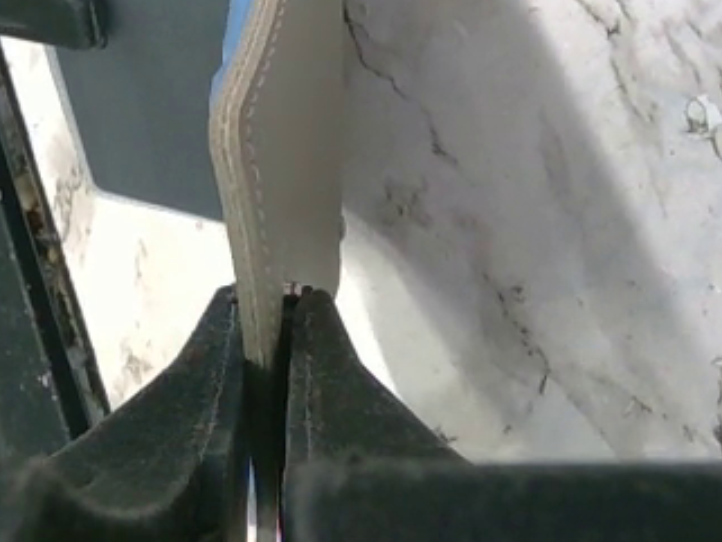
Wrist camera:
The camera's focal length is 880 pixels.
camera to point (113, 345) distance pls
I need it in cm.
approximately 29.9 centimeters

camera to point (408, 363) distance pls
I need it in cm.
approximately 22.6 centimeters

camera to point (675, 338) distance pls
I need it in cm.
approximately 18.5 centimeters

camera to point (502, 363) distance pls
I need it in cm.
approximately 21.0 centimeters

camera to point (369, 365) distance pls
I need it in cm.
approximately 23.3 centimeters

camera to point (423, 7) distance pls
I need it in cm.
approximately 21.1 centimeters

